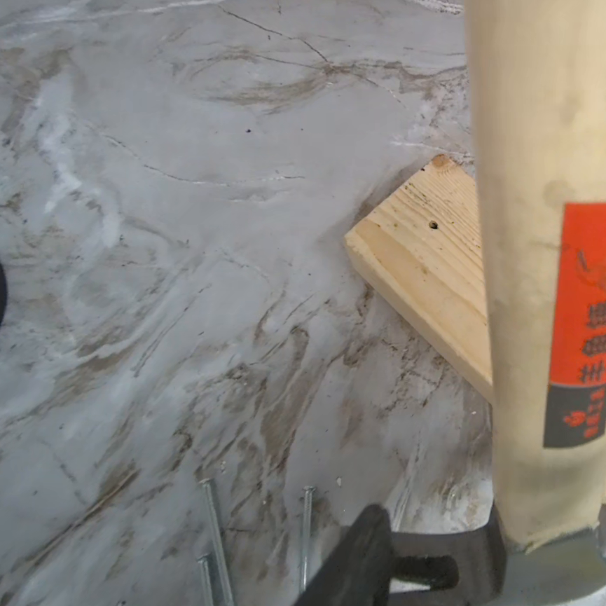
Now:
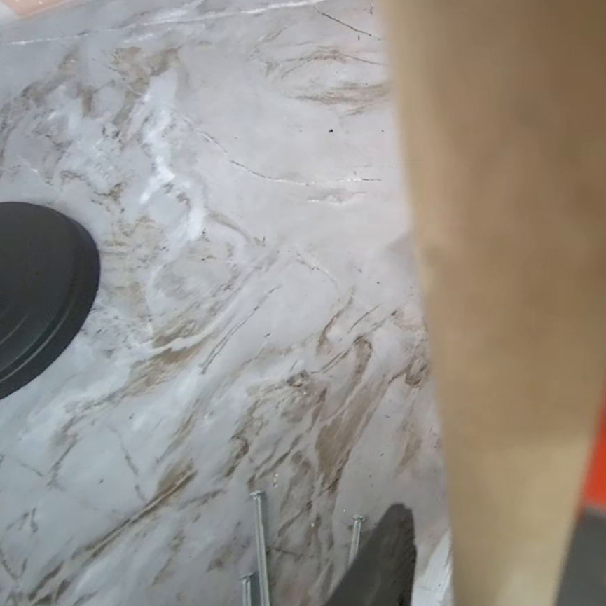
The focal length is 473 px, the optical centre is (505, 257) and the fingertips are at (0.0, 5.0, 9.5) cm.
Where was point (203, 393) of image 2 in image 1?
[138, 395]
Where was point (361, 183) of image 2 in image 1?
[284, 181]
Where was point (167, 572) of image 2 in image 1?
[119, 567]
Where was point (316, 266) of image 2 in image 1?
[245, 264]
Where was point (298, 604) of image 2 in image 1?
[257, 573]
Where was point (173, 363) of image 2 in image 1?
[102, 370]
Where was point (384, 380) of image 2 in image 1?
[323, 364]
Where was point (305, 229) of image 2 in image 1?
[230, 228]
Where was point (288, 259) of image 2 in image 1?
[215, 259]
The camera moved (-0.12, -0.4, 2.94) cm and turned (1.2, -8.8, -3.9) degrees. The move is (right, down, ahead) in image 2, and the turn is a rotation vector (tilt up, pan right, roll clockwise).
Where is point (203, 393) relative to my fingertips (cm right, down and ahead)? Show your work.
In image 1: (138, 395)
Lens distortion: small
Without the rotation = (138, 395) rotated by (-1.2, 8.8, 3.9) degrees = (233, 371)
Shift in x = 233 − 203 = 30 px
Pixels from centre = 233 − 505 = -272 px
Depth = (focal length × move right − pixels from centre × move ahead) / shift = (473 × (-0.12) − (-272) × 2.94) / 30 = (-56.76 − (-799.68)) / 30 = 742.92 / 30 = 24.8 cm
Right of the camera ≈ -15.8 cm
Down from the camera ≈ 6.6 cm
From the fingertips = (right, down, depth) − fingertips = (-15.8, 6.6, 24.8) − (0.0, 5.0, 9.5) = (-15.8, 1.6, 15.3) cm
If I closed now, would that point be between the fingertips? no
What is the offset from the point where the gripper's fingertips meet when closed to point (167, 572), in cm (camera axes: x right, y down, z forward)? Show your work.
In image 1: (119, 567)
Lens distortion: small
Without the rotation = (119, 567) rotated by (-1.2, 8.8, 3.9) degrees = (206, 525)
Shift in y = 525 − 572 = -47 px
Pixels from centre = 525 − 257 = 268 px
Depth = (focal length × move down − pixels from centre × move ahead) / shift = (473 × (-0.4) − 268 × 2.94) / (-47) = (-189.2 − 787.92) / (-47) = -977.12 / (-47) = 20.8 cm
Right of the camera ≈ -14.9 cm
Down from the camera ≈ 12.9 cm
From the fingertips = (right, down, depth) − fingertips = (-14.9, 12.9, 20.8) − (0.0, 5.0, 9.5) = (-14.9, 7.9, 11.3) cm
If I closed now, would that point be between the fingertips? no
